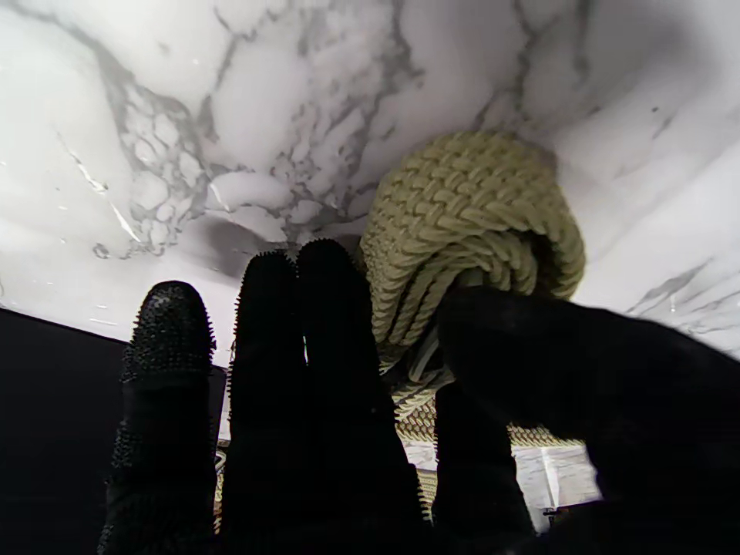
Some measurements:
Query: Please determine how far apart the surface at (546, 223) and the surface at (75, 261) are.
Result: 5.7 inches
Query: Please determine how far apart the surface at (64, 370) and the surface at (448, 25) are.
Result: 7.2 inches
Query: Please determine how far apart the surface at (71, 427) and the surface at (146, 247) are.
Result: 3.3 inches
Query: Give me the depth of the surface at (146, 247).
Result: 5.3 inches
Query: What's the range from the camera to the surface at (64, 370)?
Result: 6.5 inches
